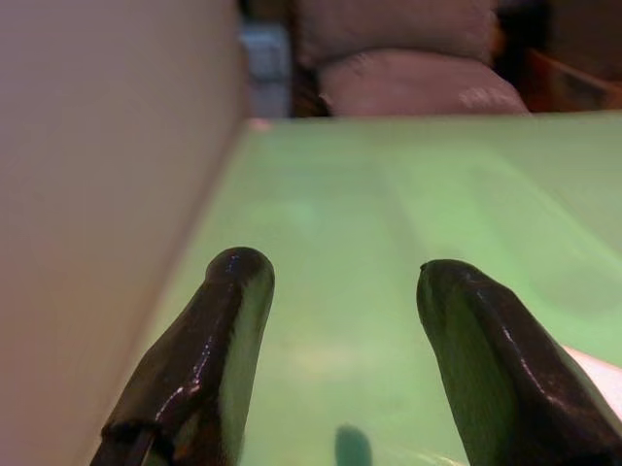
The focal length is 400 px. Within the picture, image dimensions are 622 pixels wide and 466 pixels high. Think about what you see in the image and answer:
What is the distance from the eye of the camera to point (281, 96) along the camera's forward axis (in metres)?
0.910

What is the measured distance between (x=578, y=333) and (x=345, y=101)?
0.676 meters

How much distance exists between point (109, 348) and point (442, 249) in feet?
0.730

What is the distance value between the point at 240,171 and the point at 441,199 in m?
0.197

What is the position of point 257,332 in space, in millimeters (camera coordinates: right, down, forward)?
(-13, 23, 91)

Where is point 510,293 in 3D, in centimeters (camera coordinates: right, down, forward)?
(3.9, 1.2, 7.8)

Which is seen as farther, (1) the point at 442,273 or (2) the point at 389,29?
(2) the point at 389,29

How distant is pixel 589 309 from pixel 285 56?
0.783 m

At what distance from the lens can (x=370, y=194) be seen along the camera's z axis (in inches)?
14.24

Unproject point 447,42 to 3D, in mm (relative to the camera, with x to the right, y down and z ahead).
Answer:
(283, -412, 843)

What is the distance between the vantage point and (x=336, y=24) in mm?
791

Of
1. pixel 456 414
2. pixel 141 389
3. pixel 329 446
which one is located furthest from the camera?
pixel 329 446

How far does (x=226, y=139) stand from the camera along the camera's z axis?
427 millimetres

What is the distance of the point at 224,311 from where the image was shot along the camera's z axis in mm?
72

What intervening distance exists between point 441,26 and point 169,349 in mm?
930

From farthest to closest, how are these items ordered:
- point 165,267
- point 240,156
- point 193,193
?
point 240,156 > point 193,193 > point 165,267

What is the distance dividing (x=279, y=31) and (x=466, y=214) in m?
0.690

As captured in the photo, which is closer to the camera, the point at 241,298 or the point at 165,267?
the point at 241,298

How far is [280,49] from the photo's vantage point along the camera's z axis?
0.856 m

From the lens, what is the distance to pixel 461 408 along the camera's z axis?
81 mm

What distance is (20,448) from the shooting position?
12.2cm

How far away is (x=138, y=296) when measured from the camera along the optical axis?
8.18 inches

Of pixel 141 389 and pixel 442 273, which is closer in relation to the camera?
pixel 141 389
